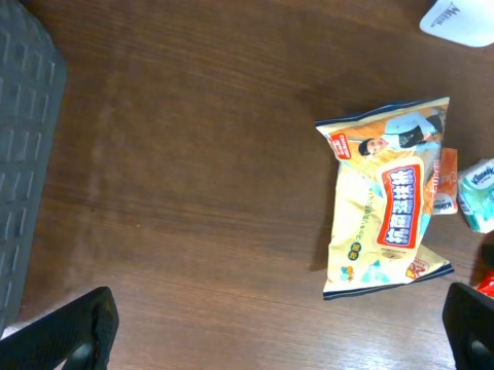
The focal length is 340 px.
If you scanned the image starting at its right edge, which would you reach last, the packet at [367, 270] or the green-and-white Kleenex tissue pack?
(a) the packet
(b) the green-and-white Kleenex tissue pack
Answer: (a) the packet
Where should a highlight box go to cover the green-and-white Kleenex tissue pack, right or left?
(a) right
(b) left
Answer: (a) right
